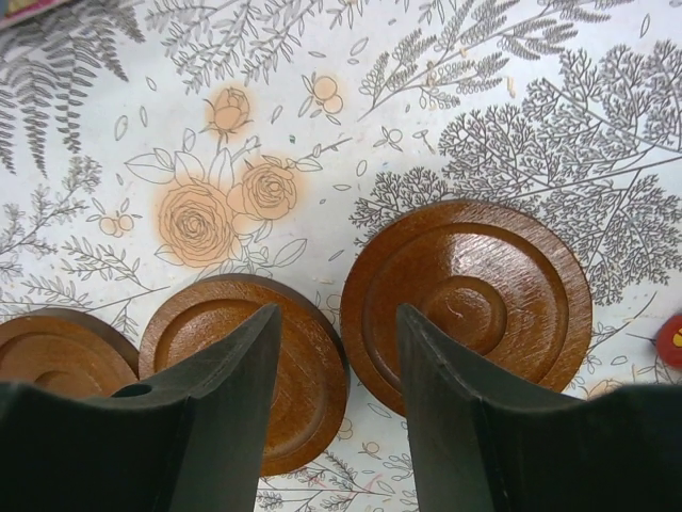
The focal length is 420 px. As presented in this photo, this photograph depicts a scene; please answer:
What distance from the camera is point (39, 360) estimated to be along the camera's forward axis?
228 millimetres

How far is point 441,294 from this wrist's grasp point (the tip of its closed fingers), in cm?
6.0

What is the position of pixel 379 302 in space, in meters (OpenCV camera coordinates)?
(0.017, 0.019, 0.191)

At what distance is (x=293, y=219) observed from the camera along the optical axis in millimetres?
197

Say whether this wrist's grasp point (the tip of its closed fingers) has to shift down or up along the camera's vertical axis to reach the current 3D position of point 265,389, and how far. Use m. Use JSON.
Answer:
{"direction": "down", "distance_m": 0.018}

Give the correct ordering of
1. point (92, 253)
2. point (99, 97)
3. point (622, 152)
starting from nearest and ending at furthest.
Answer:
point (622, 152) < point (99, 97) < point (92, 253)

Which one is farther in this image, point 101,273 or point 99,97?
point 101,273

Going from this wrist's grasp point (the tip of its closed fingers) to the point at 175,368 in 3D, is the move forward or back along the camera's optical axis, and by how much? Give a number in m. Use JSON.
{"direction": "back", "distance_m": 0.060}

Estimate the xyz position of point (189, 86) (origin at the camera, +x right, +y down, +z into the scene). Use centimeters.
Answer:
(-6.9, -7.9, 18.9)

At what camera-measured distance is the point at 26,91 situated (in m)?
0.201

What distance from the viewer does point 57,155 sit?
20.6cm

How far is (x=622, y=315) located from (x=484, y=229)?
7.7cm

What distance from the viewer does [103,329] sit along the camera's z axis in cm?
22.2

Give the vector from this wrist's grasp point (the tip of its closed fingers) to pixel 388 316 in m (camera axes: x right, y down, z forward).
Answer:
(0.023, 0.006, 0.043)

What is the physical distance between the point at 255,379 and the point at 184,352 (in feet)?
0.404

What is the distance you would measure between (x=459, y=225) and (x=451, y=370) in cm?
10.1

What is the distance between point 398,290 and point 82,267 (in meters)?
0.166

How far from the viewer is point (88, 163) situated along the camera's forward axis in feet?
0.673

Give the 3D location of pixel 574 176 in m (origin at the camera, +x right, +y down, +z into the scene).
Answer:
(0.098, -0.035, 0.175)

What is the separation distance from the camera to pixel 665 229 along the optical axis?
0.574 feet

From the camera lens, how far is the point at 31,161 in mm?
209

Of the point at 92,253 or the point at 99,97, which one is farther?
the point at 92,253

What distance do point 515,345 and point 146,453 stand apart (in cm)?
16.9

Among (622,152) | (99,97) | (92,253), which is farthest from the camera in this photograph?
(92,253)

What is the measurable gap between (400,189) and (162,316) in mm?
131

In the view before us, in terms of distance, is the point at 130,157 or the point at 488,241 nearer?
the point at 488,241

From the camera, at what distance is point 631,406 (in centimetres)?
3.4
